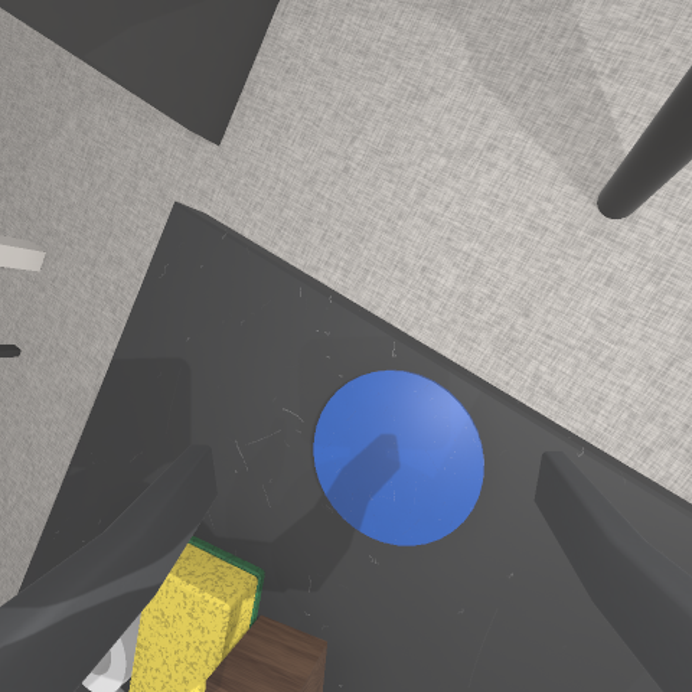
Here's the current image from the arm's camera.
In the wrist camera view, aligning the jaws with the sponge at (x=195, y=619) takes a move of 9.7 cm left and 13.4 cm down.
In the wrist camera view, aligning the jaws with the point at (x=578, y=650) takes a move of 9.2 cm right and 12.0 cm down.
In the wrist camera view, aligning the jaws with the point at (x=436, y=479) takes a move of 2.9 cm right and 5.4 cm down.
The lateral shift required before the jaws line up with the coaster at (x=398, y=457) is 1.1 cm right.
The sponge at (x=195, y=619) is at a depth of 19.8 cm.
